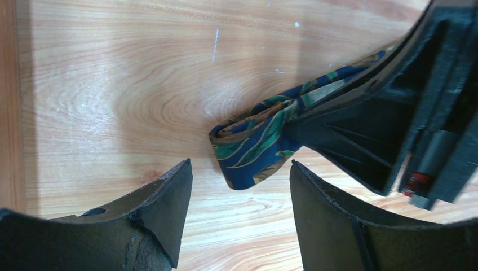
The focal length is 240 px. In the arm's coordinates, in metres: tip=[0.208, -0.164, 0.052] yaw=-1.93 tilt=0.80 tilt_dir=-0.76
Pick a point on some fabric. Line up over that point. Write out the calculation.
Fabric: pixel (253, 148)
Going straight down, the gripper lands at: (231, 159)
Error right in the picture ~ 0.014 m
Error up in the picture ~ 0.007 m
Picture right, in the arm's axes = (cos(yaw), sin(yaw)) = (cos(-1.93), sin(-1.93)) = (-0.352, -0.936)
Picture up, in the arm's axes = (-sin(yaw), cos(yaw)) = (0.936, -0.352)
Move = error right * picture right + error up * picture up = 0.014 * (-0.352, -0.936) + 0.007 * (0.936, -0.352) = (0.002, -0.016) m
Goal = tip + move = (0.208, -0.164) + (0.002, -0.016) = (0.210, -0.180) m
Distance to move = sqrt(0.002**2 + (-0.016)**2) = 0.016 m
Lined up before moving (within 0.02 m)? 0.016 < 0.02, so yes
